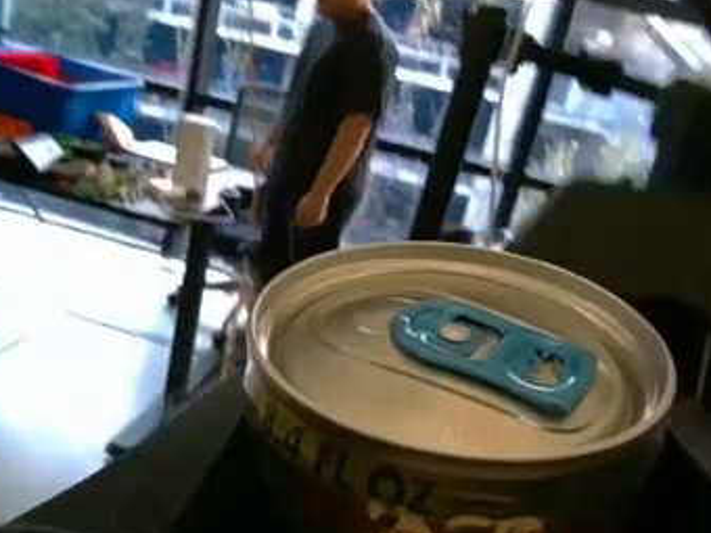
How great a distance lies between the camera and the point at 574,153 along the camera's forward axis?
3.180 metres

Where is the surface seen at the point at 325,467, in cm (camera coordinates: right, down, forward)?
(-0.3, 2.3, 7.6)

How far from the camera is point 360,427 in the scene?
0.073 meters

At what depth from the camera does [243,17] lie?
10.691 feet

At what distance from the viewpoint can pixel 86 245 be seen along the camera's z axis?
11.536 ft

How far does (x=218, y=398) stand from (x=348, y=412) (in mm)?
21

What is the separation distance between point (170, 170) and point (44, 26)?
5.865 feet

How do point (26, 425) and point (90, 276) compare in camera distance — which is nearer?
point (26, 425)

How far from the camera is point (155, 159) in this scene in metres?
2.160

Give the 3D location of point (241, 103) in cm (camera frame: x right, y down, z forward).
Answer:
(-54.6, -77.6, 321.9)

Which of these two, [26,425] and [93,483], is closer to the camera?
[93,483]

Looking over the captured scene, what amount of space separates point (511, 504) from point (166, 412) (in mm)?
2348

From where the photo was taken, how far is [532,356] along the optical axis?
0.291 feet

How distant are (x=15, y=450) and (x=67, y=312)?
3.140ft

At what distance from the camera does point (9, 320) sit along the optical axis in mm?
2610

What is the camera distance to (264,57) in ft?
10.817

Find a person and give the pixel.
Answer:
(335, 90)

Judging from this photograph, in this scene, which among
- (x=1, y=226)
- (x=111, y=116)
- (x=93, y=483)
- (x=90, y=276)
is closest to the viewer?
(x=93, y=483)
